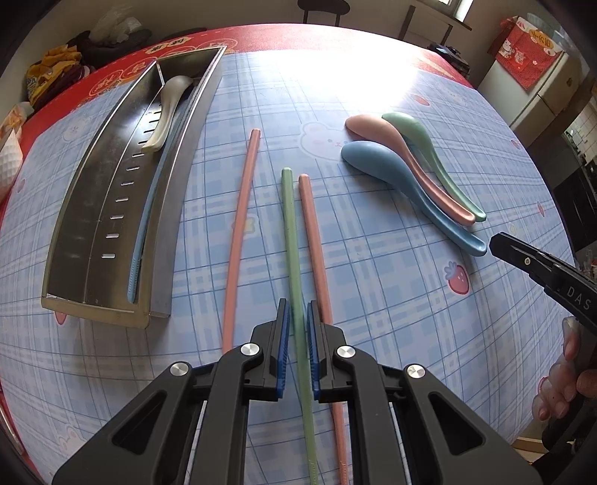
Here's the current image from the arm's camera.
From the camera's viewpoint, the farther of the spot at pixel (334, 147) and the spot at pixel (253, 77) is the spot at pixel (253, 77).
In this image, the depth of the spot at pixel (175, 175) is roughly 12.1 cm.
Seen from the camera, the spot at pixel (368, 365) lies at a depth of 6.8 cm.
The camera's distance to the spot at pixel (316, 116) comes out to 19.2 cm.
